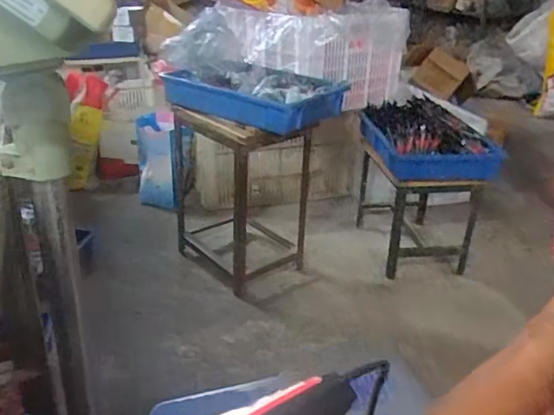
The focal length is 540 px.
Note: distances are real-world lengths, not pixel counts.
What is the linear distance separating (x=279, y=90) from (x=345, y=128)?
70.6cm

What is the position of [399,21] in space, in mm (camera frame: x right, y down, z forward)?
(401, -614, 1783)

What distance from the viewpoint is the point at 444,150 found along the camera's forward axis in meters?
1.401

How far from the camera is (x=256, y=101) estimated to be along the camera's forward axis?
1229 millimetres

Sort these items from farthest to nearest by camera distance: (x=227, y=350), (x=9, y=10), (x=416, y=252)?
(x=416, y=252)
(x=227, y=350)
(x=9, y=10)

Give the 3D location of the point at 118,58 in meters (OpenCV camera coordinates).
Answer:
(-0.767, -0.719, 2.531)

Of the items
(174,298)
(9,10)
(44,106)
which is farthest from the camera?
(174,298)

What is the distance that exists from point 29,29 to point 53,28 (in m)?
0.020

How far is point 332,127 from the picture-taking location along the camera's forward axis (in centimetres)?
188.4

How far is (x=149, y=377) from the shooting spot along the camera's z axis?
115.0cm

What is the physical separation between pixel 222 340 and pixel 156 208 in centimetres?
74.4

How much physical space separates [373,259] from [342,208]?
350mm

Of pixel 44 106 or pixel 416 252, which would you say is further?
pixel 416 252

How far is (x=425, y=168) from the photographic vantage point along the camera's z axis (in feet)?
4.589

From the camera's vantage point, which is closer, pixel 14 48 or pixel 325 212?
pixel 14 48

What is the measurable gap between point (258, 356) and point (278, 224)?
0.736 m

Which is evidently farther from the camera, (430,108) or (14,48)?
(430,108)

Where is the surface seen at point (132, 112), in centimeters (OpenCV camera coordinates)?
(-58.1, -38.0, 211.1)

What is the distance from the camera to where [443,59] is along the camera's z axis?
2.550 m

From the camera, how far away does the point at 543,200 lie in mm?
1765

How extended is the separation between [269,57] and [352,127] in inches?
16.59

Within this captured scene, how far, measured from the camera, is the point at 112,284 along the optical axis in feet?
4.438

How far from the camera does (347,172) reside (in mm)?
1979
